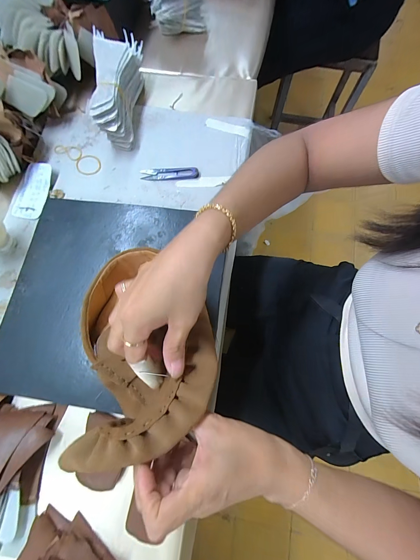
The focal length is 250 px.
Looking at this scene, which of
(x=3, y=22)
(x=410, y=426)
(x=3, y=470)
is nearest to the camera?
(x=410, y=426)

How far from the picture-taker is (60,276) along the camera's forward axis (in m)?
0.387

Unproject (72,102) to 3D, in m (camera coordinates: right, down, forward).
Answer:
(-0.269, -0.346, 0.495)

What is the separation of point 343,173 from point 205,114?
335 mm

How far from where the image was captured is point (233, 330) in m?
0.516

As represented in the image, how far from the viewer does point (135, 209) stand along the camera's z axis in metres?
0.412

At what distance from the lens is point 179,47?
0.558m

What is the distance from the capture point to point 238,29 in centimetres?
56.7

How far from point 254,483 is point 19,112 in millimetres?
630

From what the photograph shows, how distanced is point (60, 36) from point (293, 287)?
0.601 metres

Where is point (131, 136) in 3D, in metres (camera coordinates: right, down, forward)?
(-0.140, -0.256, 0.453)

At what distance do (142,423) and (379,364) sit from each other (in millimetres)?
222

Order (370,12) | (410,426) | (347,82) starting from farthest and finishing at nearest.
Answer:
(347,82)
(370,12)
(410,426)

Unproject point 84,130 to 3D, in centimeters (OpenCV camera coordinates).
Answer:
(-24.1, -28.6, 48.6)

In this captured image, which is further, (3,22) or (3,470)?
(3,22)

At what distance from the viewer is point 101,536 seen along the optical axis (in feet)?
1.037

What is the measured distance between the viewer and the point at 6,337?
1.185 feet

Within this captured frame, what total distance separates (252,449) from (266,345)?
0.975ft

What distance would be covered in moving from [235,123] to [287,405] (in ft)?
1.727

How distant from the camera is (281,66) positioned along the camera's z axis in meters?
0.825

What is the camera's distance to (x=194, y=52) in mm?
564

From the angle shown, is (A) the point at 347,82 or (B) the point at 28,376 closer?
(B) the point at 28,376

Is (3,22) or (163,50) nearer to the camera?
(3,22)
